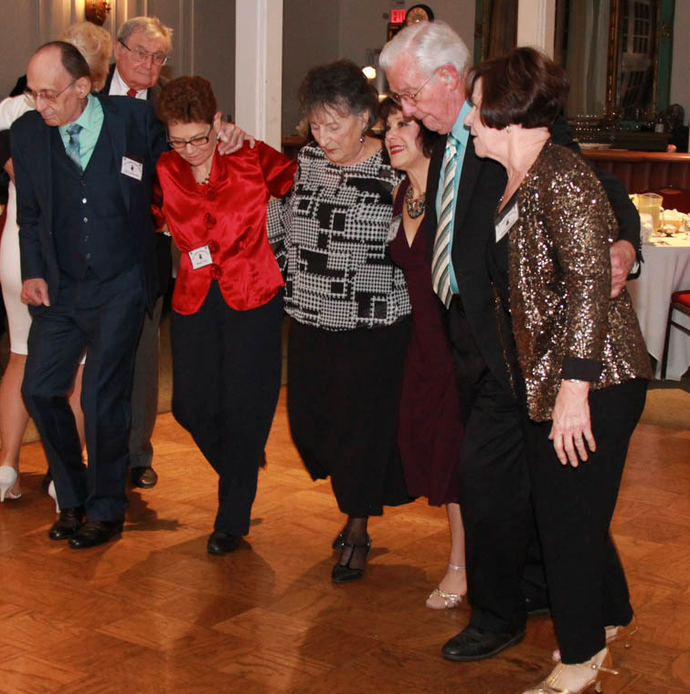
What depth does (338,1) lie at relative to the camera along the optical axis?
14588 millimetres

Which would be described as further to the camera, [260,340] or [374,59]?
[374,59]

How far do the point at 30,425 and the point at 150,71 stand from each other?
1.94 metres

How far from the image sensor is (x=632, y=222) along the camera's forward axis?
2798 mm

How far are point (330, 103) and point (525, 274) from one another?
112 cm

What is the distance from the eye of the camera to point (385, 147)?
347 cm

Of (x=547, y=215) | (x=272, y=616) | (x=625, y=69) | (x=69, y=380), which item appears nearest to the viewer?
(x=547, y=215)

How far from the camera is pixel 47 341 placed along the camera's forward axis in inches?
154

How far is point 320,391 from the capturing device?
12.0 feet

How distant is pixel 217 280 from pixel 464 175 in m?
1.10

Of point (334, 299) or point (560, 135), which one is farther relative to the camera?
point (334, 299)

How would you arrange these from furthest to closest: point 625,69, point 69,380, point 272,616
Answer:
point 625,69, point 69,380, point 272,616

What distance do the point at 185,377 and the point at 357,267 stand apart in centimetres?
73

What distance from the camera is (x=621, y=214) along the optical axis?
9.18ft

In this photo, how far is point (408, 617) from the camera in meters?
3.37

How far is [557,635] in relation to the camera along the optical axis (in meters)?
2.80

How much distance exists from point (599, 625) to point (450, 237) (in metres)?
1.02

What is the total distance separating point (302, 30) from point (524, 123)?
12.2 metres

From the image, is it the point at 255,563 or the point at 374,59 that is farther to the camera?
the point at 374,59

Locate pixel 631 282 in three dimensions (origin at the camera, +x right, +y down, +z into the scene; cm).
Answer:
(161, -36, 662)

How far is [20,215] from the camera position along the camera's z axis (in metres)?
3.91

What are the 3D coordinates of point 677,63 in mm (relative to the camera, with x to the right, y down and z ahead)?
(3420, -2918, 12108)

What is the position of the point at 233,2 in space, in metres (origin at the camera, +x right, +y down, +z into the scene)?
(-1.19, -3.67, 12.44)
